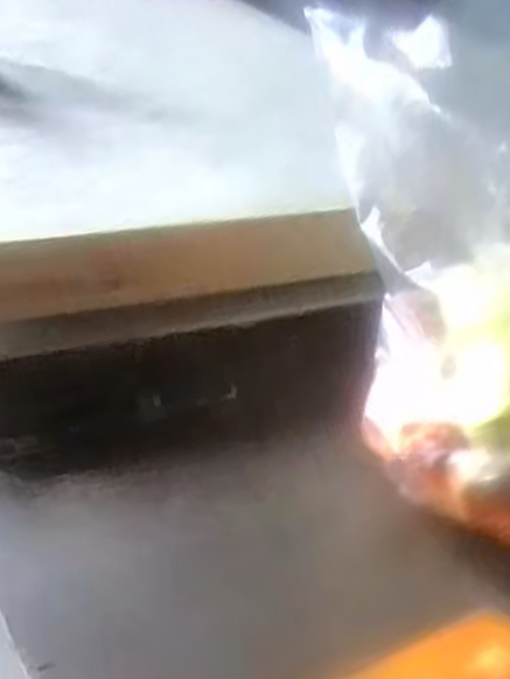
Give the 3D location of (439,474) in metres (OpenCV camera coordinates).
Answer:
(0.090, 0.066, 0.419)

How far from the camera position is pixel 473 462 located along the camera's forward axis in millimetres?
408

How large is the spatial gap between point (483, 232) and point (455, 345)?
5.4 centimetres

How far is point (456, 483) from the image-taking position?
415 millimetres

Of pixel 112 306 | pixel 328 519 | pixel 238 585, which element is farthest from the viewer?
pixel 112 306

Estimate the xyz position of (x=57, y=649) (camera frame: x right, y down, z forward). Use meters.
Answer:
(-0.080, 0.126, 0.344)

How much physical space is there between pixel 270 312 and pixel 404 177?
0.20 m

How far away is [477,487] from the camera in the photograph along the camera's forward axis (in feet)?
1.34

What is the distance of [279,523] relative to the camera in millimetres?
420

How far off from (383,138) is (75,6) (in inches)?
25.79

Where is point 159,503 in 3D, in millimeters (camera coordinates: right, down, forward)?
(-47, 81, 428)

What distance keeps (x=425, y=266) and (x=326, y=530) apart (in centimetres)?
13.8

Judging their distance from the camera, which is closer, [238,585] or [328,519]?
[238,585]

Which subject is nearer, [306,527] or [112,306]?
[306,527]

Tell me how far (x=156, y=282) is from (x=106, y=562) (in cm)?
20.9

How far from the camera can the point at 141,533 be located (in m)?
0.41

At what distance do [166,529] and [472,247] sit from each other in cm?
19.8

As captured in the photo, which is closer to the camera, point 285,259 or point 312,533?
point 312,533

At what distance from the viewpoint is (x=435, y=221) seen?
431 millimetres

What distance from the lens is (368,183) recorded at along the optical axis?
449 mm

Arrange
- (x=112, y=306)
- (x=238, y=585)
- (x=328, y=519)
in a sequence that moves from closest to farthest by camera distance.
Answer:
(x=238, y=585), (x=328, y=519), (x=112, y=306)

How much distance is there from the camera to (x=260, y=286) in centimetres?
59.0

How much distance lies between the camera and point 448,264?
431 millimetres
